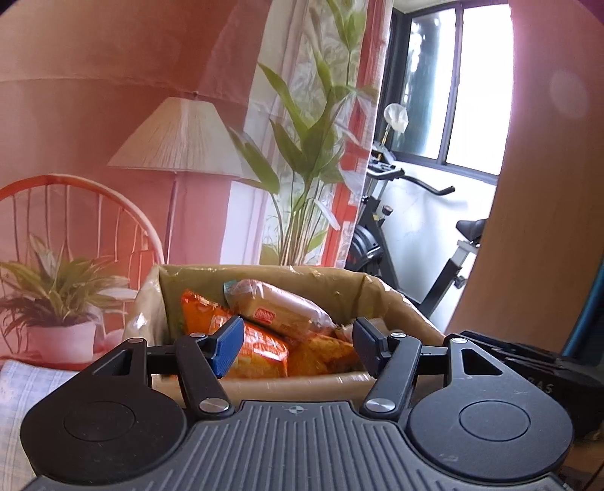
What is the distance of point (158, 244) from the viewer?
0.436 m

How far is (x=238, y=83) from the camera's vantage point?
1.347 ft

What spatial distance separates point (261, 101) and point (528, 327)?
2.328ft

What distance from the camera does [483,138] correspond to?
3.968 feet

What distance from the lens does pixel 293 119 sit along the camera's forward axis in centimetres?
51.7

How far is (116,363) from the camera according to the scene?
7.4cm

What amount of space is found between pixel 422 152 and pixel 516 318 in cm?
144.4

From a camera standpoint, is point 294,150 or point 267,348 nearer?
point 267,348

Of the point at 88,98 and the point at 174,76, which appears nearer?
the point at 88,98

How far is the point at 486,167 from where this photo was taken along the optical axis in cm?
121.0

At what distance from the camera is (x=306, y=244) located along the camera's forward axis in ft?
2.151

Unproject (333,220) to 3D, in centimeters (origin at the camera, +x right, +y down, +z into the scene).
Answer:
(8.9, -8.9, 69.6)

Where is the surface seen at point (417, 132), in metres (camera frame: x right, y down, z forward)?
(0.809, -0.834, 1.654)

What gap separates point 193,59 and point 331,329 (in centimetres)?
44.3

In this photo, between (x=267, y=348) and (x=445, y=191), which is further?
(x=445, y=191)

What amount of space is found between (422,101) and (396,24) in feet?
2.547

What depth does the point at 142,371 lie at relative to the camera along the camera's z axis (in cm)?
6.9

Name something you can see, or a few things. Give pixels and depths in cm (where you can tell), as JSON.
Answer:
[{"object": "clear-wrapped pale cake packet", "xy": [281, 308]}, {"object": "cardboard box", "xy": [196, 281], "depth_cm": 31.4}]
